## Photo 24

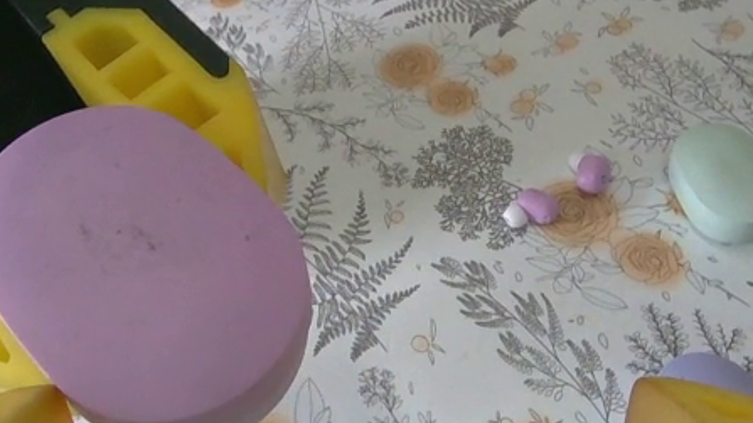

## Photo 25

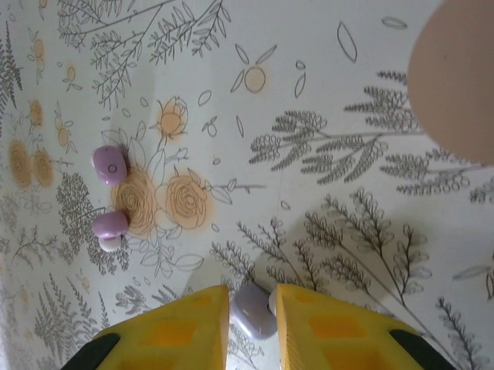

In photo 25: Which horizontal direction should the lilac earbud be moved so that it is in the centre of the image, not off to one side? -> Right
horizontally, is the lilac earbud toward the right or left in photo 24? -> Right
